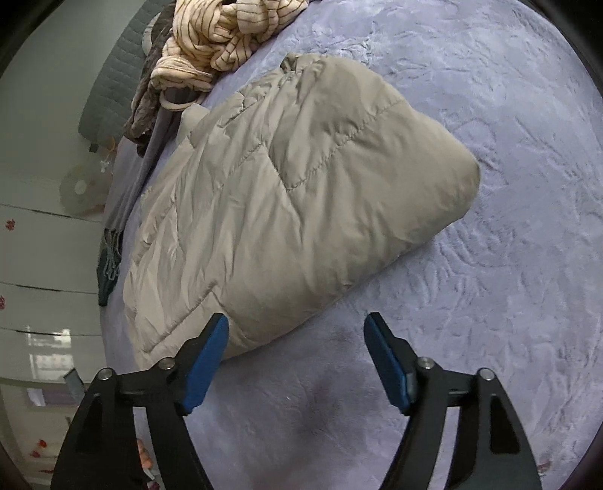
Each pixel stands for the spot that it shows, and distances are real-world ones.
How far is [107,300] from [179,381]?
3.412 feet

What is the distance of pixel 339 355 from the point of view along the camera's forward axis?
155 mm

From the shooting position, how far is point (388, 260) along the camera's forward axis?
10.6 cm

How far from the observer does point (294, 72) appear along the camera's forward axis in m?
0.158

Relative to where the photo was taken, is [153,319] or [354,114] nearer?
[354,114]

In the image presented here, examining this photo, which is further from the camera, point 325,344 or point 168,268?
point 168,268

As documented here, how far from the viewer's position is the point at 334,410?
14.7 centimetres

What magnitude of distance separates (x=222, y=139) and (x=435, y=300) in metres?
0.203

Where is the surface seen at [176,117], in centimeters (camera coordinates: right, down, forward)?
(-30.6, -35.3, 45.2)

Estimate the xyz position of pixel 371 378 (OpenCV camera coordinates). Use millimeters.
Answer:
(51, 84, 137)

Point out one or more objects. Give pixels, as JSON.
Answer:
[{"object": "bedspread", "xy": [508, 263]}]

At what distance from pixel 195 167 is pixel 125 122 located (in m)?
1.618

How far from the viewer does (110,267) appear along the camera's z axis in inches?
25.05

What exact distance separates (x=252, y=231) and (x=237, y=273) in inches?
1.07

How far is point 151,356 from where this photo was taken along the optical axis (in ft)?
0.699

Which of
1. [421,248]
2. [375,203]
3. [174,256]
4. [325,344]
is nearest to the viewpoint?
[375,203]

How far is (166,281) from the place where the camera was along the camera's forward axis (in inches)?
7.73

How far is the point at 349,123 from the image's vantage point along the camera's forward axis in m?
0.108
